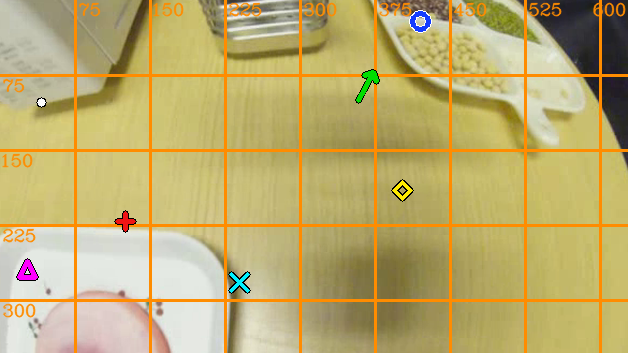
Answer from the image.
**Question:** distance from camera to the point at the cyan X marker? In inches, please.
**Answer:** 5.8 inches

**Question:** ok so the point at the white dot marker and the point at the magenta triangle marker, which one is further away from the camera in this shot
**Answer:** the point at the white dot marker

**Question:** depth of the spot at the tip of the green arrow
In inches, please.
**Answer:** 7.8 inches

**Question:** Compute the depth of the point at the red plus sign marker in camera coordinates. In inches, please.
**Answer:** 6.2 inches

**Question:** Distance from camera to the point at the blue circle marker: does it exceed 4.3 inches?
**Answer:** yep

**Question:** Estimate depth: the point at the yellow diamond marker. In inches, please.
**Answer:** 6.6 inches

